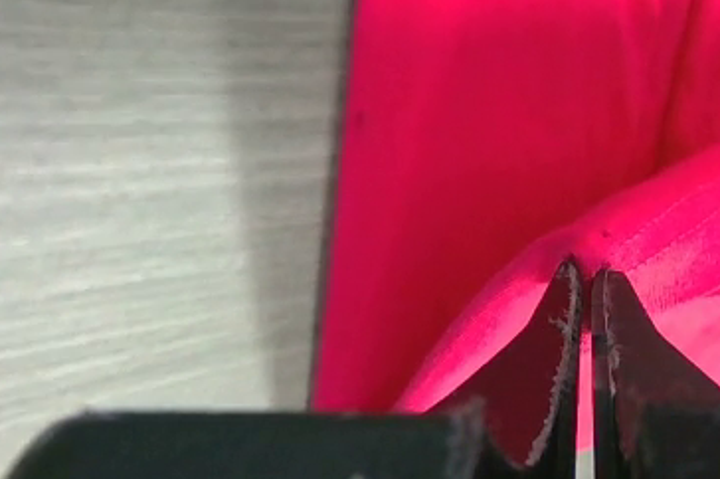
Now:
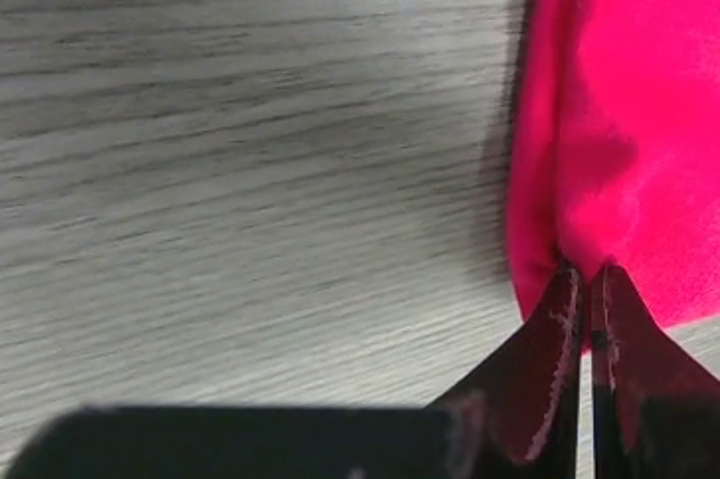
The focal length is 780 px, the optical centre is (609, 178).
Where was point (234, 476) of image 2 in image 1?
on the gripper
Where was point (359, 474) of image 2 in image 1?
on the gripper
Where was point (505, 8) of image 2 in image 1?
[311, 283]
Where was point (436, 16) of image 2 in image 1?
[270, 292]
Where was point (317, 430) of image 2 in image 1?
on the gripper
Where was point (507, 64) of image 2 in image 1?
[314, 310]
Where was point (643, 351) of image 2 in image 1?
on the gripper
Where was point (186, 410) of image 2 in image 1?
on the gripper
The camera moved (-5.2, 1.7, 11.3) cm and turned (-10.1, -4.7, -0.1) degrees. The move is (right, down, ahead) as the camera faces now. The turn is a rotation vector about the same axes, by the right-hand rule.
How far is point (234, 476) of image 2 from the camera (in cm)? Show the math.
Same point in image 1: it moves with the camera, so can't triangulate
Depth: about 3.1 cm
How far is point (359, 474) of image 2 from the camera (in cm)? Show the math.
Same point in image 1: it moves with the camera, so can't triangulate
Depth: about 3.1 cm
